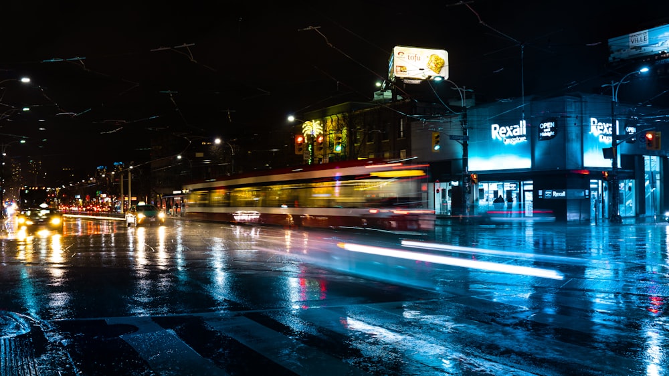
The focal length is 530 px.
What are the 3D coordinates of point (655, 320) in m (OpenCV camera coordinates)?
(4.68, 1.94, 7.79)

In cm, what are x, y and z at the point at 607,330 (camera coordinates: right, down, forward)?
(365, 191, 715)

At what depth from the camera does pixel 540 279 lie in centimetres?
1195

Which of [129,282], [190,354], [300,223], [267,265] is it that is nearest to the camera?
[190,354]

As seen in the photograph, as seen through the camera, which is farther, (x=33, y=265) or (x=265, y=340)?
(x=33, y=265)

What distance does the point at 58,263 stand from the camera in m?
15.4

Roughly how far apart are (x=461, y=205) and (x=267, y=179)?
1848 cm

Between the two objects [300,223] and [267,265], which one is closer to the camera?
[267,265]

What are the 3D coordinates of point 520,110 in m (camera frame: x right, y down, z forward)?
(13.44, -5.62, 38.50)

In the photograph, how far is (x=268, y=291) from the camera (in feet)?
34.0

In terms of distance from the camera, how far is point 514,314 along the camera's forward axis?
325 inches

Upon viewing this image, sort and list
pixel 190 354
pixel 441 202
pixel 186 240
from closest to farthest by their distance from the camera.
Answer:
1. pixel 190 354
2. pixel 186 240
3. pixel 441 202

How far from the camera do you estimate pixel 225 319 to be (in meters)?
7.87

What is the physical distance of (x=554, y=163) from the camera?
3662cm

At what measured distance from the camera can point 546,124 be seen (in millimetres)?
36250

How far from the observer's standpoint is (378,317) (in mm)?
7980

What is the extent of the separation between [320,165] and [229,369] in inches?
874

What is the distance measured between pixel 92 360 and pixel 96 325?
1913 mm

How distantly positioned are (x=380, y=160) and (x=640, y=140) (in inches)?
1019

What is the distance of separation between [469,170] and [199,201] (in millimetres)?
22196

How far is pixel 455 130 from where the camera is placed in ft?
146

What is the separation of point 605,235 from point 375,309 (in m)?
21.1

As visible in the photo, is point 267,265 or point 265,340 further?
point 267,265
